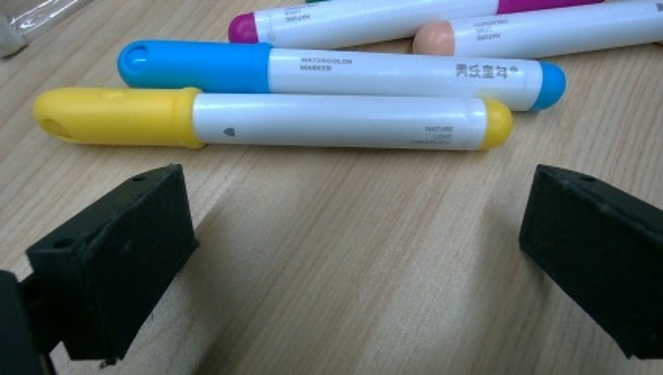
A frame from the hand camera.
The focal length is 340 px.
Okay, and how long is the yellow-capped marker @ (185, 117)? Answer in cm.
13.4 cm.
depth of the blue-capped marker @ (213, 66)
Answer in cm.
10.0 cm.
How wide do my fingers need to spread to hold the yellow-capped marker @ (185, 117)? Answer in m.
0.014 m.
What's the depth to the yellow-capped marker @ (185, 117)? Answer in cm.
9.3 cm.
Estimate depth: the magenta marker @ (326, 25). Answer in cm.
10.9 cm.
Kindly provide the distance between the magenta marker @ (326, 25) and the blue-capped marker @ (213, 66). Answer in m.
0.038 m.
